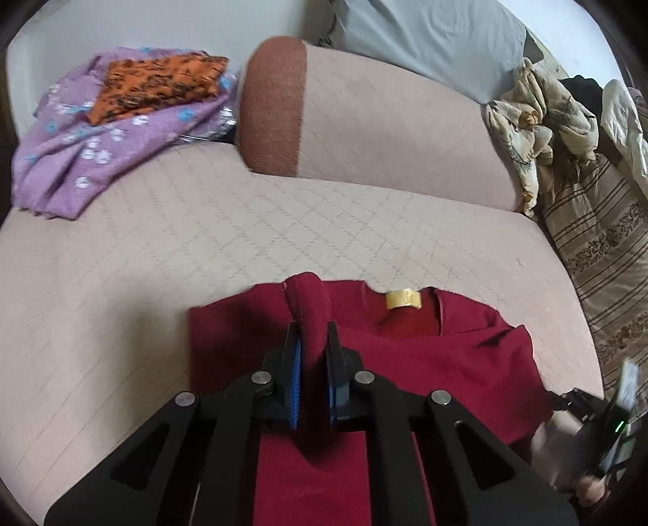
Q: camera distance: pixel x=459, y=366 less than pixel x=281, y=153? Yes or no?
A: yes
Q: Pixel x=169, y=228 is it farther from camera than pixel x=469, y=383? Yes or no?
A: yes
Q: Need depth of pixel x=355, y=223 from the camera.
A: From the lens, pixel x=355, y=223 is about 329mm away.
